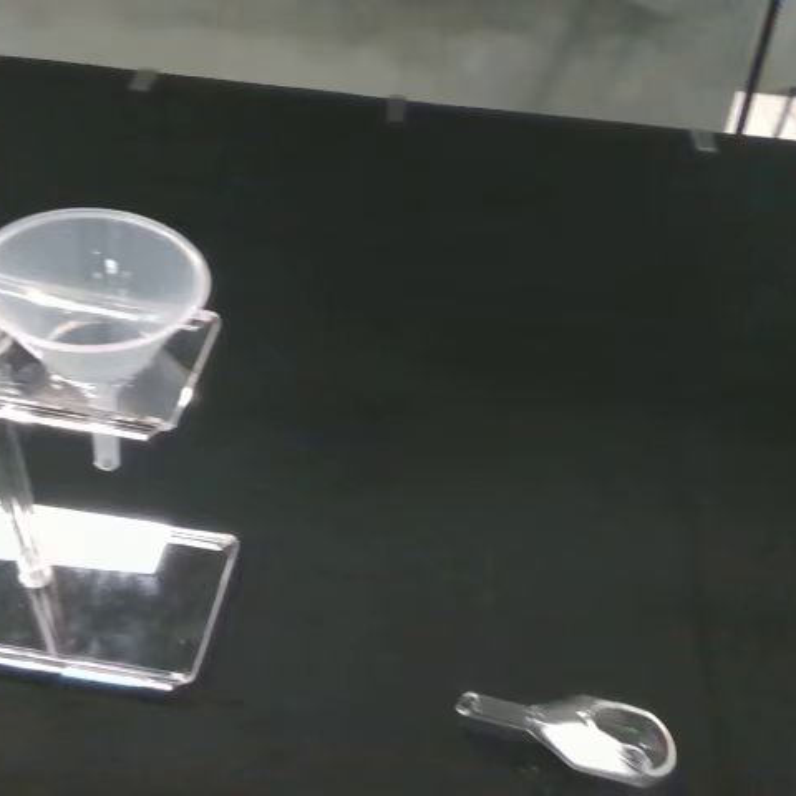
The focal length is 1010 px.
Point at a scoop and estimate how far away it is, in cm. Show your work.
Pixel: (587, 738)
Edge pixels: (460, 698), (676, 758)
Size in pixels = √((676 − 460)² + (758 − 698)²) = 224 px
Real size ≈ 10.8 cm
Distance = focal length × real size ÷ size in pixels = 1010 × 10.8 ÷ 224 = 48.7 cm
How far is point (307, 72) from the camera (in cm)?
127.9
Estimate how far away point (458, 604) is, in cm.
56.6
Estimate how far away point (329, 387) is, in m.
0.688
